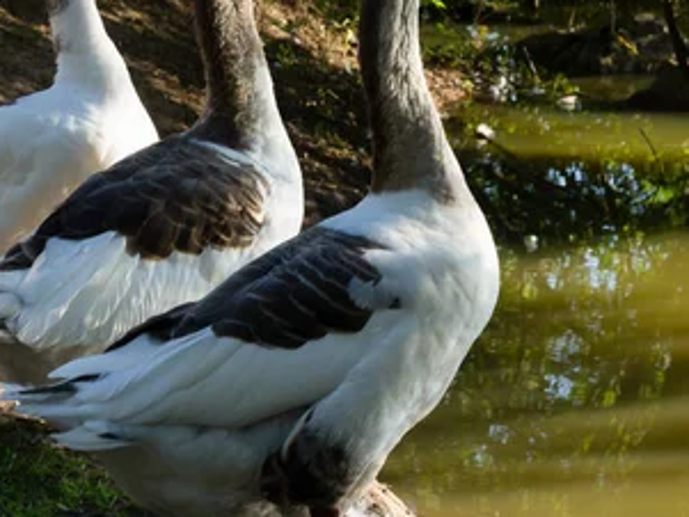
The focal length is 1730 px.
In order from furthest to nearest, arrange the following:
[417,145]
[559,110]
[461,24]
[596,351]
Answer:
[461,24], [559,110], [596,351], [417,145]

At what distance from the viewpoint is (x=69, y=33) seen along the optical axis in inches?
232

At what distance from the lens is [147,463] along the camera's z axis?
154 inches

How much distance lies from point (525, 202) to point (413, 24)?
5.66m

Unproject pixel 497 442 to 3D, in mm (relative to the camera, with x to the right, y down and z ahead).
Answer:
(582, 699, 6639)

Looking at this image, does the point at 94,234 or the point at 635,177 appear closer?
the point at 94,234

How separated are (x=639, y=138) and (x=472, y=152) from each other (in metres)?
1.36

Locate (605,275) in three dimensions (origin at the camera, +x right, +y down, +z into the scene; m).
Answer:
(1.31, 0.08, 8.76)

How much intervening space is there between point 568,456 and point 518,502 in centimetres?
43

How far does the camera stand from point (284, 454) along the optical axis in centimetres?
385

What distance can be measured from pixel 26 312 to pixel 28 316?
0.02m

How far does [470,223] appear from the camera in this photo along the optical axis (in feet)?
13.6

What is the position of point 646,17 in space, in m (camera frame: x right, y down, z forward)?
(2.45, -1.96, 14.04)

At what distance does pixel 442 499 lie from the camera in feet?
20.3

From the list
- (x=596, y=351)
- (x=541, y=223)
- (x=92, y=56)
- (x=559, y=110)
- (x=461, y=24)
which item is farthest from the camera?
(x=461, y=24)

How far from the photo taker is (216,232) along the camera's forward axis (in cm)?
486

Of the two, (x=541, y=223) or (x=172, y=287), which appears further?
(x=541, y=223)

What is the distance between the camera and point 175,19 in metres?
11.0

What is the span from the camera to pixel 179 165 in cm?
494

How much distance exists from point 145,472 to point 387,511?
4.82 feet

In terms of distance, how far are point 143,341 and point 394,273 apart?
0.61m

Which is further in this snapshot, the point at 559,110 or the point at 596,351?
the point at 559,110

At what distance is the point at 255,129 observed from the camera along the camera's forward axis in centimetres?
530
